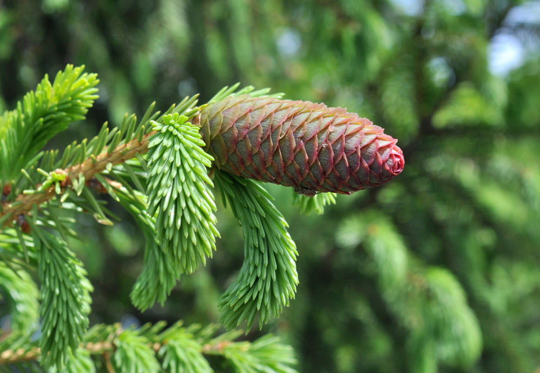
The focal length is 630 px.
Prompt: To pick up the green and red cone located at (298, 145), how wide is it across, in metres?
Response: 0.033 metres.

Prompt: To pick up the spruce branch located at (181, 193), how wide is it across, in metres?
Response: 0.025 metres.

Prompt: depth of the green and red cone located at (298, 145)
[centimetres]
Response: 24.2 centimetres.

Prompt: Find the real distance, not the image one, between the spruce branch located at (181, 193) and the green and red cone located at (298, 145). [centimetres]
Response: 4.8 centimetres.

